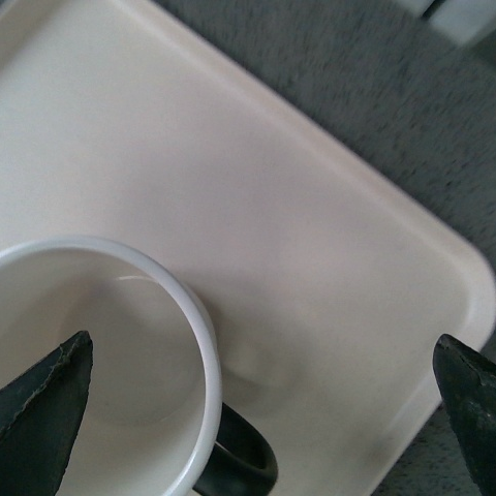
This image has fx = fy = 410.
Moving straight along its axis, the tool tip reaches the level of the mug after 8.1 cm.
Seen from the wrist camera, the mug is offset from the fingertips by 4.9 cm to the left.
From the hand camera's perspective, the mug is offset from the gripper centerline by 8.3 cm down.
